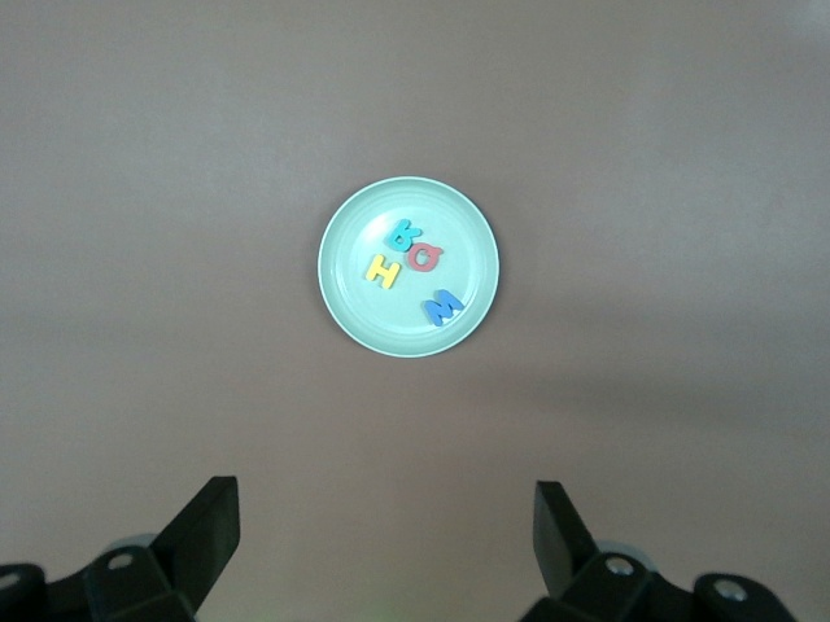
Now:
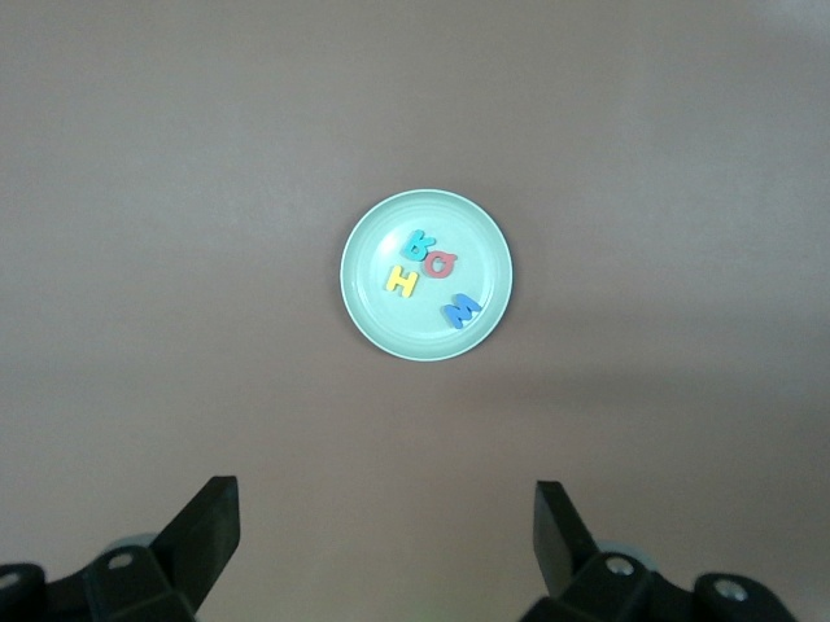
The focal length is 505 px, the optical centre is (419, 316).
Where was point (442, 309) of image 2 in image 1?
[423, 304]
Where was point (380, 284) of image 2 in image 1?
[360, 272]
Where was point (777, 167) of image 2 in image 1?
[786, 185]
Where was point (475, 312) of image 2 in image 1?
[456, 311]
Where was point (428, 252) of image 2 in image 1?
[413, 243]
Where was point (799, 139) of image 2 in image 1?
[813, 157]
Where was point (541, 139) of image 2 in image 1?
[542, 133]
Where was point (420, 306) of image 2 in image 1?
[400, 299]
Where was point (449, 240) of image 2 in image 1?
[436, 232]
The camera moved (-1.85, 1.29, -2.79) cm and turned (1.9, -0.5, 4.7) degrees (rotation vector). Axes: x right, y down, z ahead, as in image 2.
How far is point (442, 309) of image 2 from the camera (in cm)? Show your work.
In image 1: (423, 304)
Lens distortion: small
Corrected for the turn = (423, 304) rotated by (-1.9, 0.5, -4.7) degrees = (427, 320)
Parallax in x = 427 − 442 = -15 px
Pixels from centre = 427 − 419 = 8 px
Depth = (focal length × move right − pixels from centre × move ahead) ÷ parallax = (505 × (-1.85) − 8 × (-2.79)) ÷ (-15) = (-934.25 − (-22.32)) ÷ (-15) = -911.93 ÷ (-15) = 60.8 cm
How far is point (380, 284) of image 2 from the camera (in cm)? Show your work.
In image 1: (360, 272)
Lens distortion: small
Corrected for the turn = (360, 272) rotated by (-1.9, 0.5, -4.7) degrees = (362, 294)
Parallax in x = 362 − 380 = -18 px
Pixels from centre = 362 − 419 = -57 px
Depth = (focal length × move right − pixels from centre × move ahead) ÷ parallax = (505 × (-1.85) − (-57) × (-2.79)) ÷ (-18) = (-934.25 − 159.03) ÷ (-18) = -1093.28 ÷ (-18) = 60.7 cm
